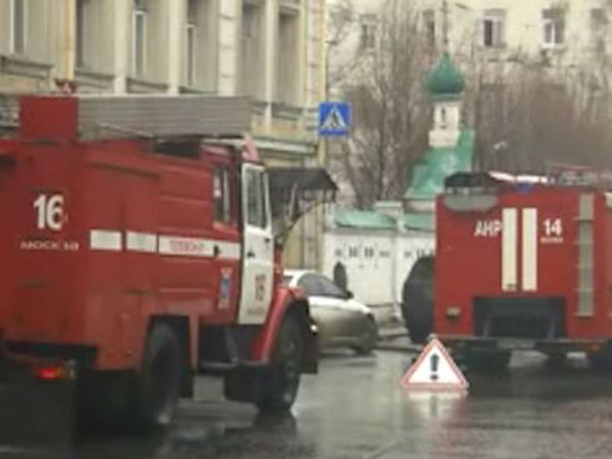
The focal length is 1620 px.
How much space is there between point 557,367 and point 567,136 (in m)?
28.9

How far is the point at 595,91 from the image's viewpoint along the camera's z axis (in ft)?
194

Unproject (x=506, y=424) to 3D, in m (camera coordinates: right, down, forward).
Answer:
(1.96, 1.91, 15.84)

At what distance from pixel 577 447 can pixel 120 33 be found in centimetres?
1687

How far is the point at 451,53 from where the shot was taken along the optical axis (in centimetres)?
5502

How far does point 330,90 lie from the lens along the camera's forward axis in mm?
54777

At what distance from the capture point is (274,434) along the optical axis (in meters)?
14.9

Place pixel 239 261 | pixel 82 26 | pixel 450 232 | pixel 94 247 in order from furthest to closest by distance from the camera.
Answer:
pixel 82 26
pixel 450 232
pixel 239 261
pixel 94 247

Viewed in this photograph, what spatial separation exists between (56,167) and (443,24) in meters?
38.7

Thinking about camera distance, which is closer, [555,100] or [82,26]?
[82,26]

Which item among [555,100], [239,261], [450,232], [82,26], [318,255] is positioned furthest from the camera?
[555,100]

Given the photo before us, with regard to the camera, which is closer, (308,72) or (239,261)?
(239,261)

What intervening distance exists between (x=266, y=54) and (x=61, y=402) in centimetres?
2180

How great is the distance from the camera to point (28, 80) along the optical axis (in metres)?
26.4

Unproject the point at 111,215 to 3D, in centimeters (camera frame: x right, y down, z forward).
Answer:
(-158, -12, 1324)

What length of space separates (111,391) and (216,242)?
211 cm

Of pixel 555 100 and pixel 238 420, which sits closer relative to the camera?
pixel 238 420

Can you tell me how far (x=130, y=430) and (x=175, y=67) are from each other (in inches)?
673

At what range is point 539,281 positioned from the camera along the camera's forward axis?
73.6ft

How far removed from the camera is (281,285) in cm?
1718

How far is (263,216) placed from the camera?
1669 cm

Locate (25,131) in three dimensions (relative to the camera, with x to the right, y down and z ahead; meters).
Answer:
(-2.23, -0.78, 13.00)

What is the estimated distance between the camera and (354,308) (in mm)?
26848
